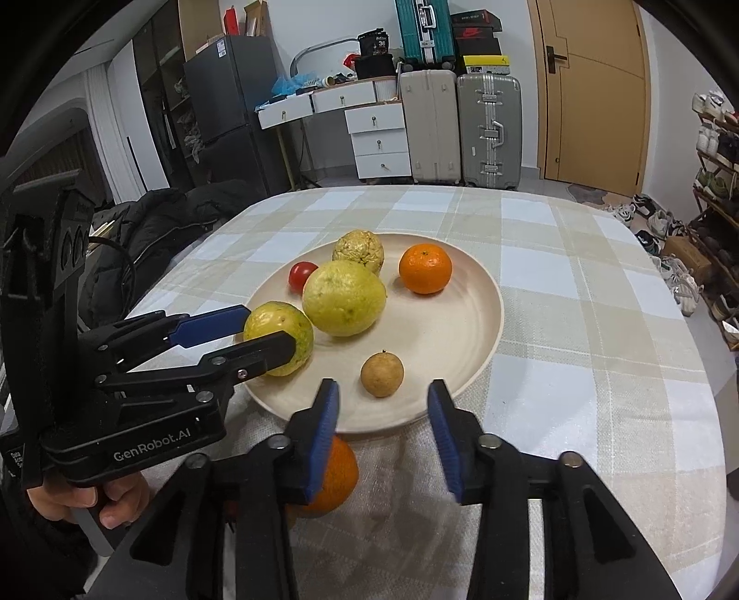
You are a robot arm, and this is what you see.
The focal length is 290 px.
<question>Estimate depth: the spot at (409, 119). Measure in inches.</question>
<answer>It's roughly 64.2 inches from the lens.</answer>
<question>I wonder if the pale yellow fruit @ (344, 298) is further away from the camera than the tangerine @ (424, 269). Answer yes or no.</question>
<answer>No</answer>
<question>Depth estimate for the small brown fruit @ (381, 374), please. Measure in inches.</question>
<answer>I'd estimate 6.7 inches.</answer>
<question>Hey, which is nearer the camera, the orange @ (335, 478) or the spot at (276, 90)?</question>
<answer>The orange @ (335, 478) sits closer.</answer>
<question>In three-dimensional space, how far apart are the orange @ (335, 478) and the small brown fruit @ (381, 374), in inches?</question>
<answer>Looks like 2.7 inches.</answer>
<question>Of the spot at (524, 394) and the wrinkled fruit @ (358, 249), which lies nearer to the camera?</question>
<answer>The nearer one is the spot at (524, 394).</answer>
